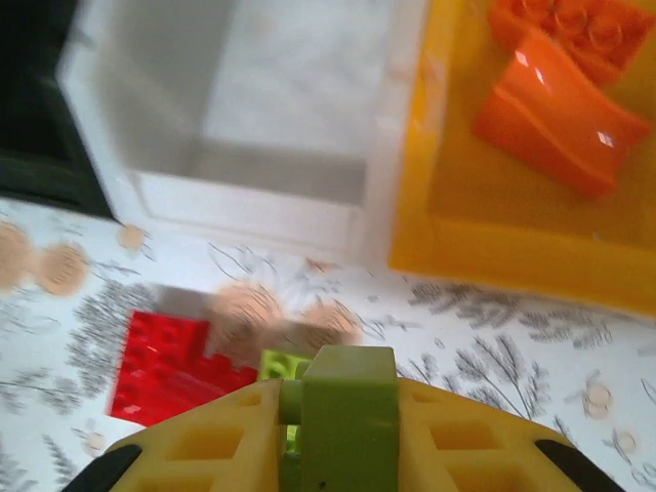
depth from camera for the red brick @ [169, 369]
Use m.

roughly 0.174 meters

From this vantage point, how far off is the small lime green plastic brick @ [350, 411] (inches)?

roughly 3.0 inches

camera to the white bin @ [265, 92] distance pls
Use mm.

roughly 213 millimeters

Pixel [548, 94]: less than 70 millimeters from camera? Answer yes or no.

no

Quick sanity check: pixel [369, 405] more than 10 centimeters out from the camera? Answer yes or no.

no

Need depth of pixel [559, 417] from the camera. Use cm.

roughly 17.0 centimeters

